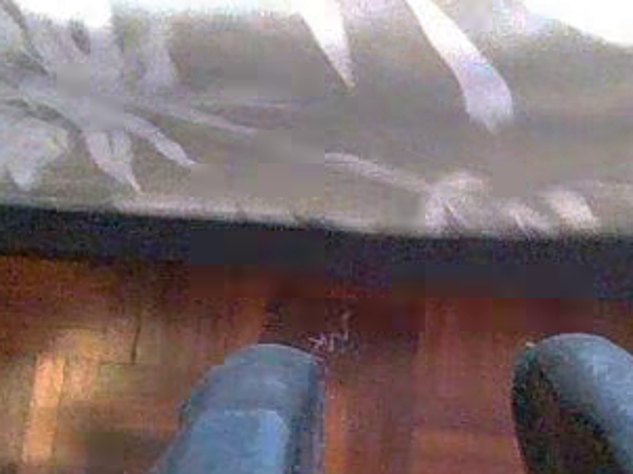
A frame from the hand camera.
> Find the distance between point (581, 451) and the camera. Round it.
8 cm
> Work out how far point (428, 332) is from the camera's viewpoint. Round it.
71 cm
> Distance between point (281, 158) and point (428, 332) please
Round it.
33 cm
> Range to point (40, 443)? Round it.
69 cm
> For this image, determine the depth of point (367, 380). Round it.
70 cm
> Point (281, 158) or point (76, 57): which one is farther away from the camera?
point (281, 158)
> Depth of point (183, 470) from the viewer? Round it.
7 cm
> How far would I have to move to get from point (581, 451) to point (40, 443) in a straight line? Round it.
68 cm
